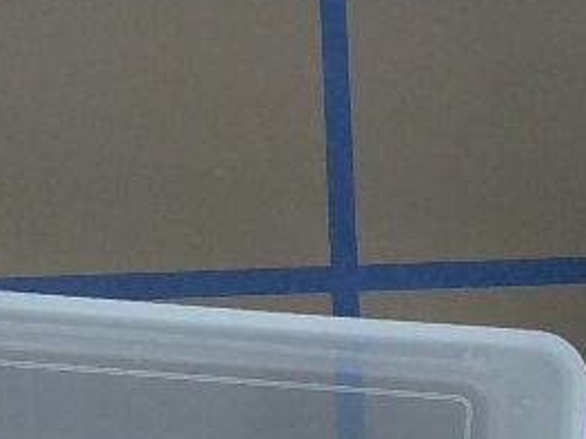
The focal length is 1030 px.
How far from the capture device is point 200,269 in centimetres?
37.8

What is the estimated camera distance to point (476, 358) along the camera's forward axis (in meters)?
0.299

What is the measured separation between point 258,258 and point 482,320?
8.5cm

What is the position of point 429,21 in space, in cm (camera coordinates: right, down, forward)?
(5.1, -7.5, 39.4)

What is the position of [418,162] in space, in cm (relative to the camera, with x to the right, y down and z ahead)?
(4.7, -2.1, 38.4)

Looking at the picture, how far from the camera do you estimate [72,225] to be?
382 mm

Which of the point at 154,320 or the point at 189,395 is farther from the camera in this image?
the point at 189,395

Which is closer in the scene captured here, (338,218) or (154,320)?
(154,320)

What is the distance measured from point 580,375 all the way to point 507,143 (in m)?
0.134

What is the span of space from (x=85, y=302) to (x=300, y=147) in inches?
5.22

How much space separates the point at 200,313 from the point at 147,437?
10.8cm

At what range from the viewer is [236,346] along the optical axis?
1.070 ft

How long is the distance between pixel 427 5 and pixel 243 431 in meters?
0.173

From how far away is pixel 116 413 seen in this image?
1.205 ft

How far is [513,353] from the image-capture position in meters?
0.282

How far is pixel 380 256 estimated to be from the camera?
1.239ft

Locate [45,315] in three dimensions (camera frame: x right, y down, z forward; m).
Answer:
(-0.069, 0.027, 0.289)

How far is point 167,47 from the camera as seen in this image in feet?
1.291

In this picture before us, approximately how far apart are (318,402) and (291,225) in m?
0.066

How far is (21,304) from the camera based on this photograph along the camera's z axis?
0.278 meters
